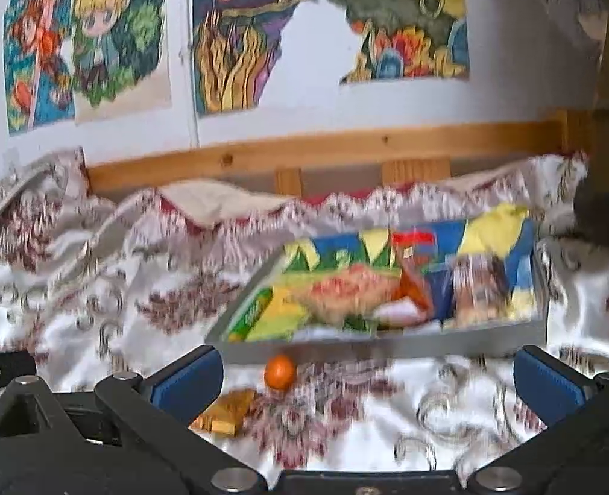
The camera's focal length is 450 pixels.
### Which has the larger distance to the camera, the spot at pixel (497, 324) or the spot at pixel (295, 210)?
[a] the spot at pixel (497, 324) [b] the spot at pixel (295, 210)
b

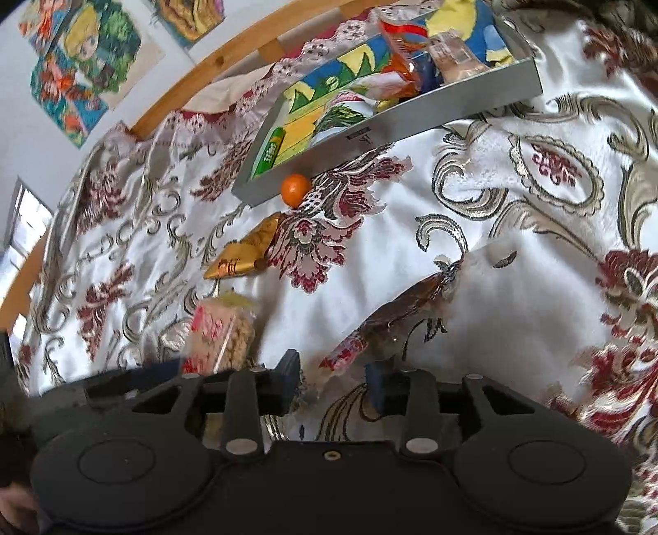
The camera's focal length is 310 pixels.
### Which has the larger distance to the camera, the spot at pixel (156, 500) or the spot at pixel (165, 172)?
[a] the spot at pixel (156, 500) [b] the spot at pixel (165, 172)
b

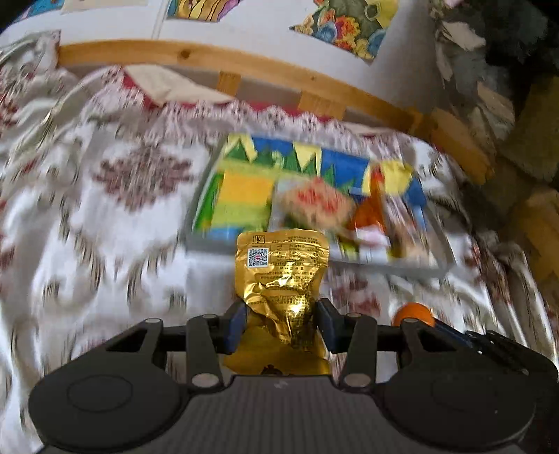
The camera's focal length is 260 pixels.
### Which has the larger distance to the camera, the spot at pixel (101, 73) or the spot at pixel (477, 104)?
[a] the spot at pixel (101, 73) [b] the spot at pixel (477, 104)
b

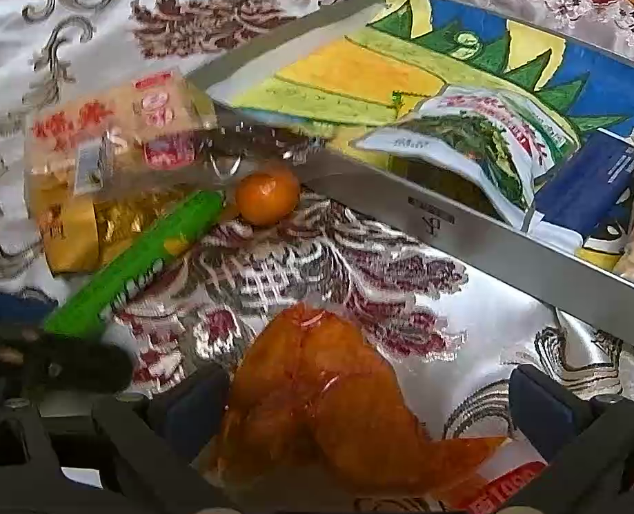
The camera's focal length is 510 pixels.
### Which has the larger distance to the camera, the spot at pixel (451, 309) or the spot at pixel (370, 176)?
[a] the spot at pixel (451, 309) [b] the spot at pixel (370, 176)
b

